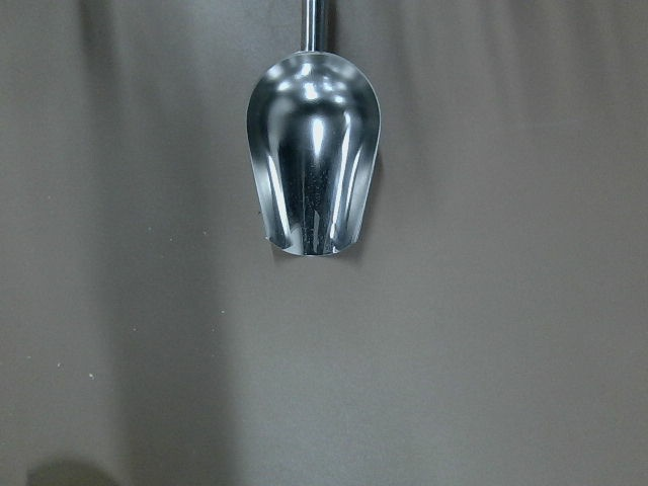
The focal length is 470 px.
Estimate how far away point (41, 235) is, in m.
0.365
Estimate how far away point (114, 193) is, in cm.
36.7
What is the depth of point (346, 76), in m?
0.327
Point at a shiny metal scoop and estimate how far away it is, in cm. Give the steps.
Position in the image: (314, 111)
Endpoints: (247, 127), (379, 127)
Span in pixels = 379 - 247 = 132 px
Physical span: about 9.4 cm
Depth = focal length * physical span / span in pixels = 470 * 9.4 / 132 = 33.5 cm
